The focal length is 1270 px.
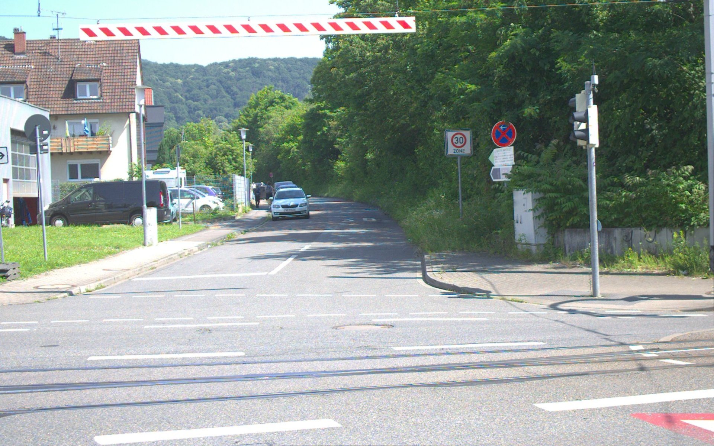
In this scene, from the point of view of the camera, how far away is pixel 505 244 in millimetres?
27188

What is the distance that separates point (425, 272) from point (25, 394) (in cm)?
1510

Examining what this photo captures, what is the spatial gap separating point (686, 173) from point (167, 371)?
1453cm

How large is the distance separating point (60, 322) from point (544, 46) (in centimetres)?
1400

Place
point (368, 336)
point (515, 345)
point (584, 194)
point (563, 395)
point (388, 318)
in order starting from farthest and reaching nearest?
point (584, 194)
point (388, 318)
point (368, 336)
point (515, 345)
point (563, 395)

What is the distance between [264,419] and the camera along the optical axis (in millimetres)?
8409

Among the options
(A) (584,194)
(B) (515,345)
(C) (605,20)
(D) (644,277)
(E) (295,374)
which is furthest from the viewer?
(C) (605,20)

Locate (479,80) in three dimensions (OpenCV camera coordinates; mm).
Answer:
(2771, -3038, 28223)

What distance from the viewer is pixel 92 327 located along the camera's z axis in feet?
53.7

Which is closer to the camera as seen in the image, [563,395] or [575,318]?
[563,395]

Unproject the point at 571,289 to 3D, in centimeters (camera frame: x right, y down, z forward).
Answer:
(350, 114, 2056)

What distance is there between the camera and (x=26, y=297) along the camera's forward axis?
21171 millimetres

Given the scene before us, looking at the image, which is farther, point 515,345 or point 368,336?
point 368,336

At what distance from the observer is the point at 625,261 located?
76.8 ft

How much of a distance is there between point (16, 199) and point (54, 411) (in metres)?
44.1

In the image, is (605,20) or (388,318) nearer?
(388,318)

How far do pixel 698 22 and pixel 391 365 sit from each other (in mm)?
17566

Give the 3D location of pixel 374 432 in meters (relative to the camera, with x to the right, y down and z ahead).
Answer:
(0.13, 1.32, 7.93)

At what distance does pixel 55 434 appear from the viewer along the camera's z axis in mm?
8068

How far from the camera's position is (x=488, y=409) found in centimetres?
857

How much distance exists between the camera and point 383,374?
10498mm

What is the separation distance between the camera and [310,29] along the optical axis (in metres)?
20.6

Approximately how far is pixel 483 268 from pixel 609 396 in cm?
1458
